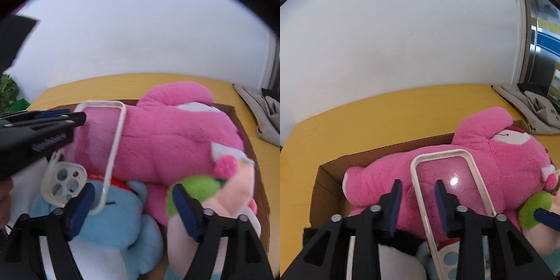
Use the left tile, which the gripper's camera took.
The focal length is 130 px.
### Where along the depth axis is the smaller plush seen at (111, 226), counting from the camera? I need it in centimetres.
about 10.7 cm

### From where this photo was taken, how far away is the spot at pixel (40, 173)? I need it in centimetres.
about 13.1 cm

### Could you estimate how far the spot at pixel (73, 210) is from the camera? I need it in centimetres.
about 7.1 cm

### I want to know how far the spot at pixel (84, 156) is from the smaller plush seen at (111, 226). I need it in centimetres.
about 8.7 cm

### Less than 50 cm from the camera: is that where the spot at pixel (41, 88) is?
no

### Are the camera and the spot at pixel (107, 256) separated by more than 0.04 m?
yes

